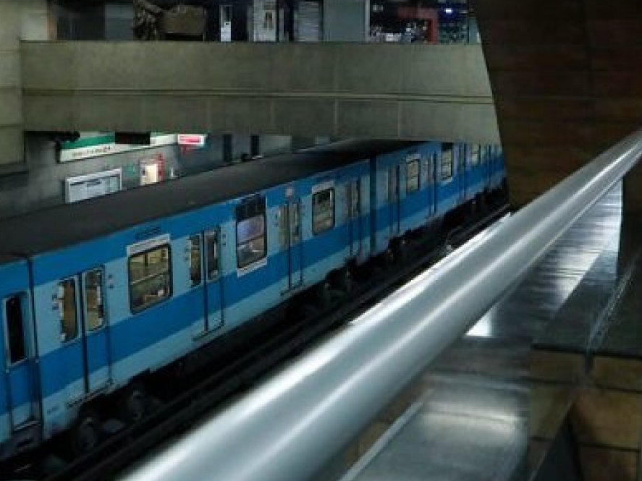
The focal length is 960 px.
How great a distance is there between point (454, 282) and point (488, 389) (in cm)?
41

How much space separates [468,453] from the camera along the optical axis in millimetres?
1526

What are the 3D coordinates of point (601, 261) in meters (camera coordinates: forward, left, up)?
(3.04, -0.89, -0.07)

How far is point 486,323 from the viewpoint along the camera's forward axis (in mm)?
1609

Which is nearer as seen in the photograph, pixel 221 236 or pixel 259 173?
pixel 221 236

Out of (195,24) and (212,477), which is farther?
(195,24)

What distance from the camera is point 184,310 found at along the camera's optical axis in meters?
10.9

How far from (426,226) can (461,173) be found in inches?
93.9

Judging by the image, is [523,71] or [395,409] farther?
[523,71]

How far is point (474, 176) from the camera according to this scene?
2267cm

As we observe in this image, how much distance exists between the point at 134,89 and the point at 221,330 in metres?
7.75

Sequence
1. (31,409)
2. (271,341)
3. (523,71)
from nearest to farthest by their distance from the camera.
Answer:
(523,71) → (31,409) → (271,341)

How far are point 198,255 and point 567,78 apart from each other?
6074 millimetres

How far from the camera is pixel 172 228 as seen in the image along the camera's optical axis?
10.5 meters

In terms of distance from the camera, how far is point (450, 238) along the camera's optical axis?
20453 mm

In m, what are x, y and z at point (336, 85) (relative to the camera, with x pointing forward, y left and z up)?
(16.61, -0.28, 2.69)

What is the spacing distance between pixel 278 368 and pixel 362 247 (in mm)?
15025

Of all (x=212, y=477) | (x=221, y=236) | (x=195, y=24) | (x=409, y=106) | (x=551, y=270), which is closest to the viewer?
(x=212, y=477)

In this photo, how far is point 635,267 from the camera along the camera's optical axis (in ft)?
12.3

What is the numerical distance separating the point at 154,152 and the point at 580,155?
18400 millimetres

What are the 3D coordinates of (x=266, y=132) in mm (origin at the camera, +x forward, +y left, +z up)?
(17489, 989, 1968)

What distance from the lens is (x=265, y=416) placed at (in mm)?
806

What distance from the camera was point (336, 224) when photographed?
14896 millimetres
